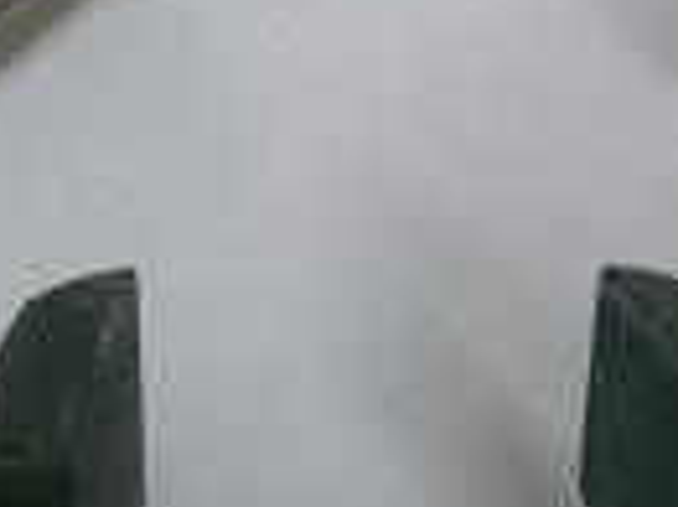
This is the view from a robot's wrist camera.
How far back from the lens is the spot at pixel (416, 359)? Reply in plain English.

Looks like 148 mm.

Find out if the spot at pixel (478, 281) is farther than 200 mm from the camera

No

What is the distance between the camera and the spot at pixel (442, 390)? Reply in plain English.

Maybe 146 mm.

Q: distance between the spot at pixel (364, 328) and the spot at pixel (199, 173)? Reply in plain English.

roughly 37 mm

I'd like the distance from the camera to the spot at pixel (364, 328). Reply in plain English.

The camera is 152 mm from the spot at pixel (364, 328).

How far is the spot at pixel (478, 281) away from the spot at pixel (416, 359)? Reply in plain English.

Around 13 mm, point to point.

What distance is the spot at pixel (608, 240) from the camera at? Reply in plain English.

Depth: 149 mm.

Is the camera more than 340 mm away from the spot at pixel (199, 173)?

No

